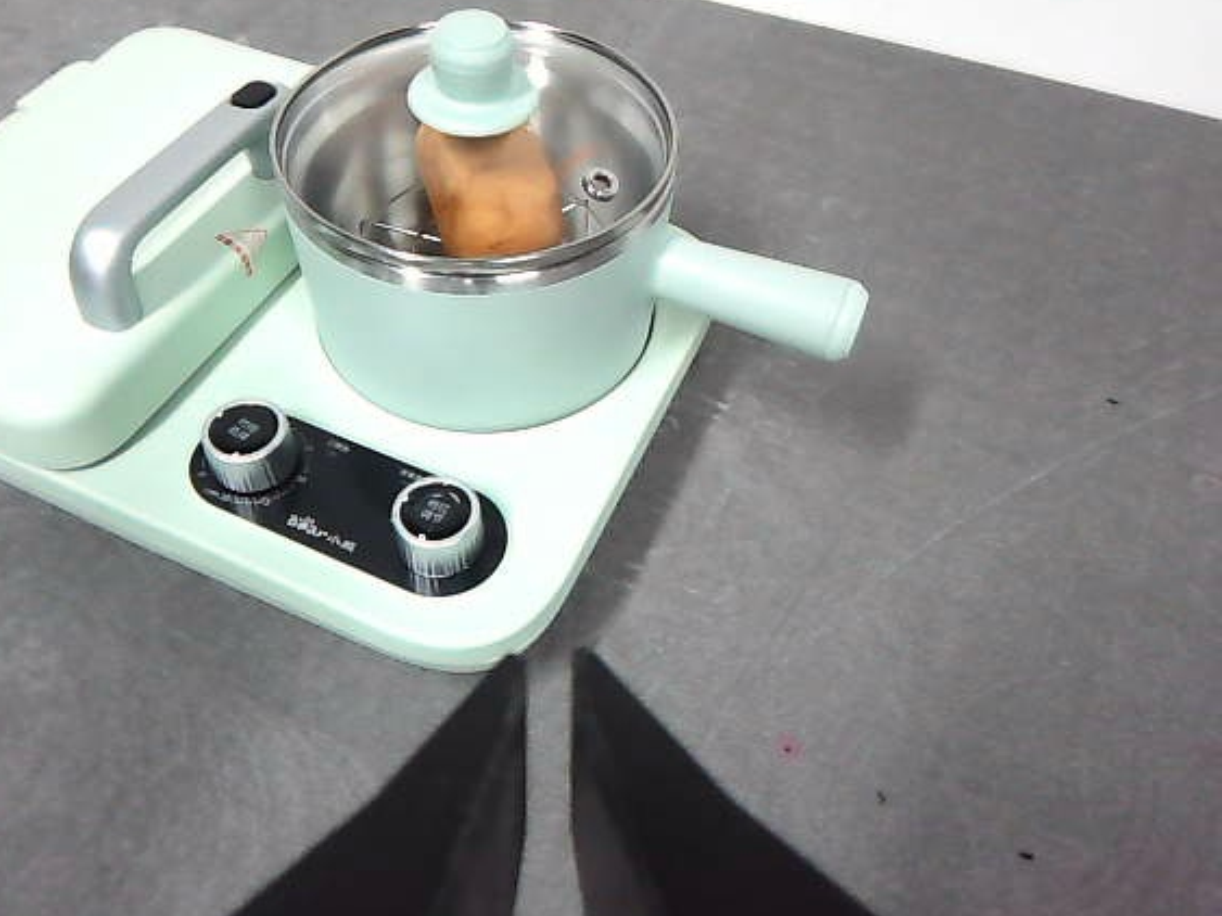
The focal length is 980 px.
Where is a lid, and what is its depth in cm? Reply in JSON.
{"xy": [472, 72], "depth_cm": 34.6}
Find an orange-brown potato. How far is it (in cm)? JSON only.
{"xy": [491, 187], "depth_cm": 37.4}
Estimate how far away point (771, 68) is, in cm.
67.1
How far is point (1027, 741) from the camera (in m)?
0.384
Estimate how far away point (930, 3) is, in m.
0.674
